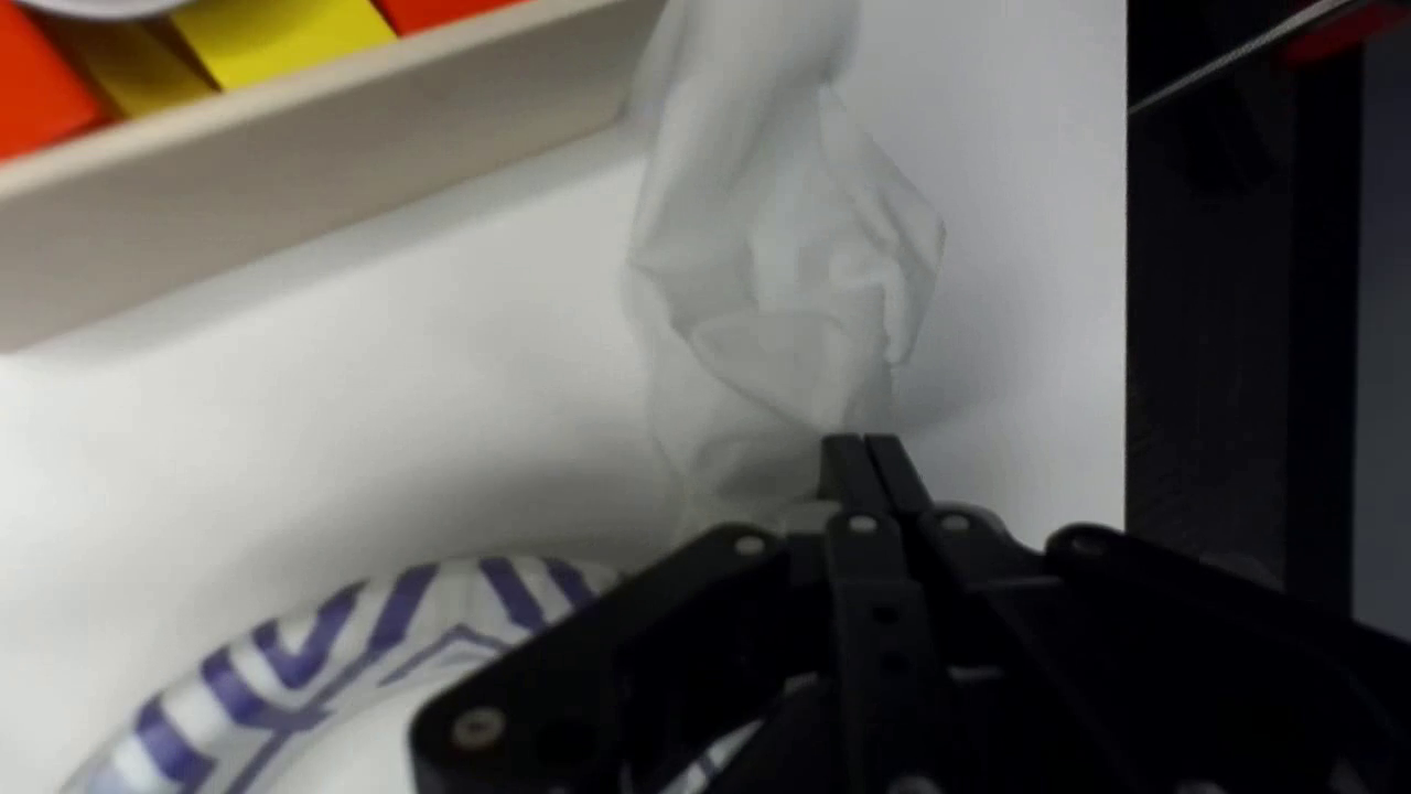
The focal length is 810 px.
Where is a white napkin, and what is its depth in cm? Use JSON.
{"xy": [788, 254], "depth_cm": 18.3}
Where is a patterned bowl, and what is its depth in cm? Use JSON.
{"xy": [364, 640], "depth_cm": 13.9}
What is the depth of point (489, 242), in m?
0.18
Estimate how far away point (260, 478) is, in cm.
16.1
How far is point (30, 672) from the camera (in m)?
0.15
